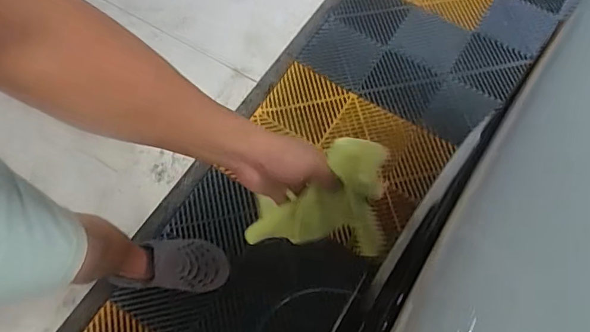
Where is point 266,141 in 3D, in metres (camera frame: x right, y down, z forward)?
(-0.030, -0.026, 0.475)

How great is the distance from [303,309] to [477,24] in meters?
1.006

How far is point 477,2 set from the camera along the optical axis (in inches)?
55.88

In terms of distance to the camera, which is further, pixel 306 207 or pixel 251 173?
pixel 306 207

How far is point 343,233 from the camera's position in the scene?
1070 mm

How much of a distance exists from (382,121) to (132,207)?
2.240 ft

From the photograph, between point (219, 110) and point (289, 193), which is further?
point (289, 193)

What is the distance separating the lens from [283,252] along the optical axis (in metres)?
1.017

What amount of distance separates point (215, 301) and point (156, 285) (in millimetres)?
138

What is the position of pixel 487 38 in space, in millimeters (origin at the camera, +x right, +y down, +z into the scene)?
(582, -386, 1370)

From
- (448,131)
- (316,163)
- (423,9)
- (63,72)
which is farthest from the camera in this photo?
(423,9)

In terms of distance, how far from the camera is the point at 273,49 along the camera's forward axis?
131.0 cm

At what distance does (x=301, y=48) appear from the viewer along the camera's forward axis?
1.315 metres

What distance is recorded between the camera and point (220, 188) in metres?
1.134

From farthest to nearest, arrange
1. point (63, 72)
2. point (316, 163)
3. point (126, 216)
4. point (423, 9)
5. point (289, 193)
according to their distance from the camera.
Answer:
point (423, 9) → point (126, 216) → point (289, 193) → point (316, 163) → point (63, 72)

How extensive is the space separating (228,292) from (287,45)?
719 mm

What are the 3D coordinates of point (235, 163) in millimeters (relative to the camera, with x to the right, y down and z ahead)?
(-63, -2, 475)

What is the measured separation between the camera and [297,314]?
0.967 metres

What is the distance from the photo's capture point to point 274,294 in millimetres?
983

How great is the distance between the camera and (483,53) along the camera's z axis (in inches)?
52.65

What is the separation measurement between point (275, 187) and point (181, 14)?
1093 mm

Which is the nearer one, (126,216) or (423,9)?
(126,216)

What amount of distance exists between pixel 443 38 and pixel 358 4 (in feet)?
0.912
